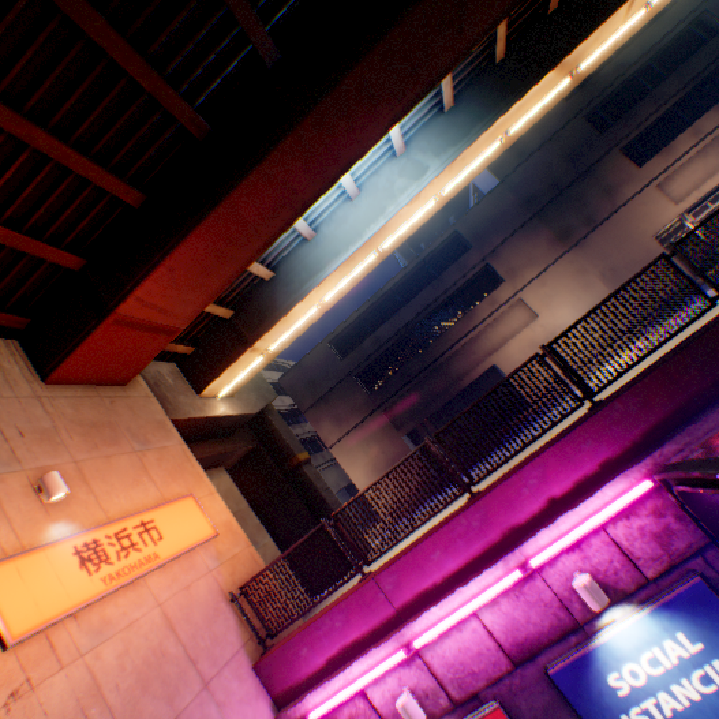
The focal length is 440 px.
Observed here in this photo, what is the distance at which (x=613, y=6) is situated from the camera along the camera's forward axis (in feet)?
38.3

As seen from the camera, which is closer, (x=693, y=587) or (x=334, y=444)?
(x=693, y=587)

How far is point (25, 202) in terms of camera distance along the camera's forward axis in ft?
24.4

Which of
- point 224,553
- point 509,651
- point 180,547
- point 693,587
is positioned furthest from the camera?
point 224,553

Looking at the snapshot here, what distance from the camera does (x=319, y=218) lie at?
1330cm

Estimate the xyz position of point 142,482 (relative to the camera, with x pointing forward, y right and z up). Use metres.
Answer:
(8.89, -4.48, -2.54)

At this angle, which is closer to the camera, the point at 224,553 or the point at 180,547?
the point at 180,547

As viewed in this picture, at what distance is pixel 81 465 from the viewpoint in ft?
26.1

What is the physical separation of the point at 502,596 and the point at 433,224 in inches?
2084

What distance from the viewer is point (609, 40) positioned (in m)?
12.7

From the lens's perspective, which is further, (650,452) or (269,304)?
(269,304)

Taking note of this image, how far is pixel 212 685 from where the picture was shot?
699 cm

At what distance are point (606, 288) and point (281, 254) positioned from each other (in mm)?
20861

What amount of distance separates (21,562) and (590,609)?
27.1 ft

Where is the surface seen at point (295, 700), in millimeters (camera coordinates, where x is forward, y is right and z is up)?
(7512, -1136, -6023)

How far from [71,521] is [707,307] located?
10.8 meters

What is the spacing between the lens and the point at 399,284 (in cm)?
2987

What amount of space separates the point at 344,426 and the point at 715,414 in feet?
78.9

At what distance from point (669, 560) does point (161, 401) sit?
1170cm

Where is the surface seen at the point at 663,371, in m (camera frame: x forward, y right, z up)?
(6.59, 4.56, -0.19)

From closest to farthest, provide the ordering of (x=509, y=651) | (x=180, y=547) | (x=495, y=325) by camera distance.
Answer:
1. (x=509, y=651)
2. (x=180, y=547)
3. (x=495, y=325)

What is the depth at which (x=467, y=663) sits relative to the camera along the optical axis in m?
6.90

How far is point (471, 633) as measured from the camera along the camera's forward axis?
6.91 m
